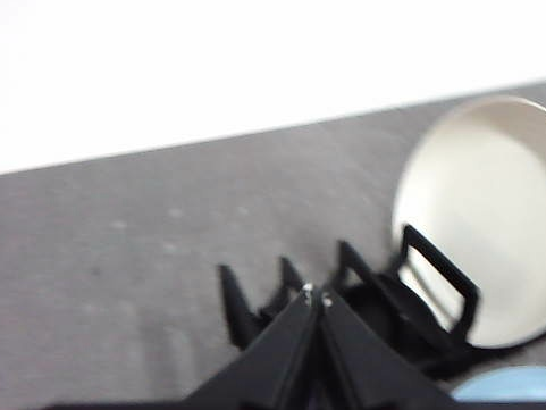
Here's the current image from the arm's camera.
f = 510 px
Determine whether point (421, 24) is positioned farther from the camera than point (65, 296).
Yes.
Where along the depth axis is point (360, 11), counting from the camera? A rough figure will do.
~80 centimetres.
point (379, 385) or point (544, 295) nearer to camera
Point (379, 385).
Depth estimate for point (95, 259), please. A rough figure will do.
~57 centimetres.
